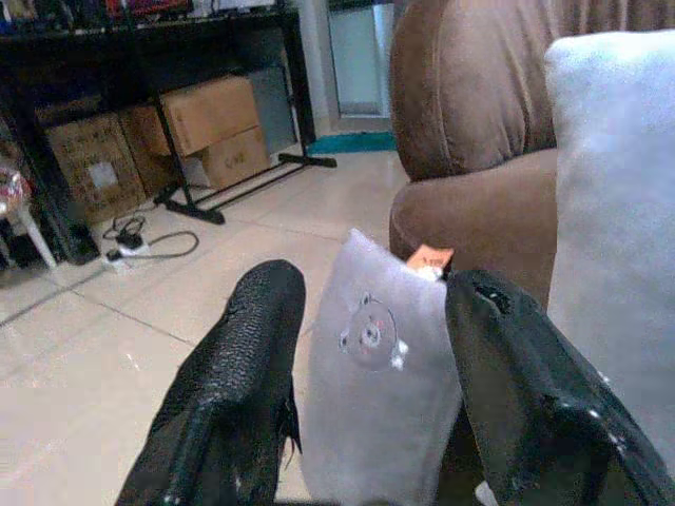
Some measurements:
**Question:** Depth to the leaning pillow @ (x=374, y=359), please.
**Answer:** Roughly 453 millimetres.

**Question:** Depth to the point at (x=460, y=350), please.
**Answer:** Roughly 88 millimetres.

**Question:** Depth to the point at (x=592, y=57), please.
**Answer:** Roughly 273 millimetres.

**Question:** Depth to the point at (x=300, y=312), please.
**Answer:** Roughly 88 millimetres.

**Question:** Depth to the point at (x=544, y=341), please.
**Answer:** Roughly 67 millimetres.

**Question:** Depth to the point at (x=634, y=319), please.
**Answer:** Roughly 250 millimetres.

